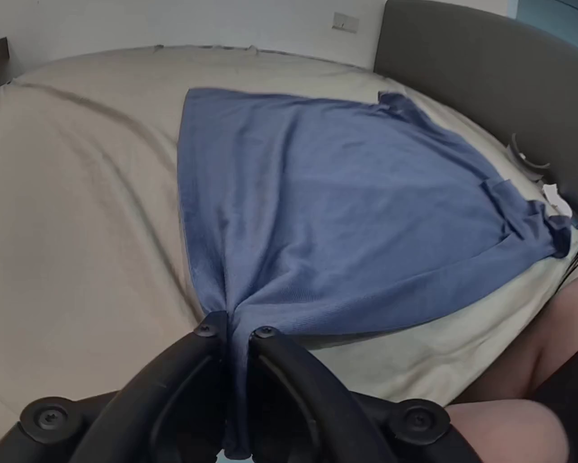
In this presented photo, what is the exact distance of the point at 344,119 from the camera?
419 mm

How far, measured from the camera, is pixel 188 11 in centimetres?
87.4

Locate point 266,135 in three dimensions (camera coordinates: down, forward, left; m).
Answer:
(-0.125, 0.316, 0.027)

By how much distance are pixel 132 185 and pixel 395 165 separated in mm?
328

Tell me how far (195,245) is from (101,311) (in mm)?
83

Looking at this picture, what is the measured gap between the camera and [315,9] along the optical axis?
1051 millimetres

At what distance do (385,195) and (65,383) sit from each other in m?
0.324

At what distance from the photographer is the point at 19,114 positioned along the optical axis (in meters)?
0.275

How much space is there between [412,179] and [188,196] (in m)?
0.278

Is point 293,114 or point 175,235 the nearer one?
point 175,235

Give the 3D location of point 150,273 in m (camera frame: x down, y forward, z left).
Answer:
(0.031, 0.158, 0.094)

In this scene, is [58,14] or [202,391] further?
[58,14]

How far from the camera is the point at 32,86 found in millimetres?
408

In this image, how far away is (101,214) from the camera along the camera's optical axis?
179 mm

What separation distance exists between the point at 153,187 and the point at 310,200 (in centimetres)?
15.2

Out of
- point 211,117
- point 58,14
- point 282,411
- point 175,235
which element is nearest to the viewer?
point 282,411

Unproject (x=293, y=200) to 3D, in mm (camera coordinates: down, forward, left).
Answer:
(-28, 240, -4)

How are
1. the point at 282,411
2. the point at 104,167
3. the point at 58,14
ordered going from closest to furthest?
the point at 282,411, the point at 104,167, the point at 58,14

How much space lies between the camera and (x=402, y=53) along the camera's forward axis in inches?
43.67

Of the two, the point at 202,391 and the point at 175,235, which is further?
the point at 175,235

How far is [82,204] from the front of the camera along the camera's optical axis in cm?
18.0

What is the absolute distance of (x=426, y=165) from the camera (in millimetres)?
359

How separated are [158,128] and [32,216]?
20.5 cm
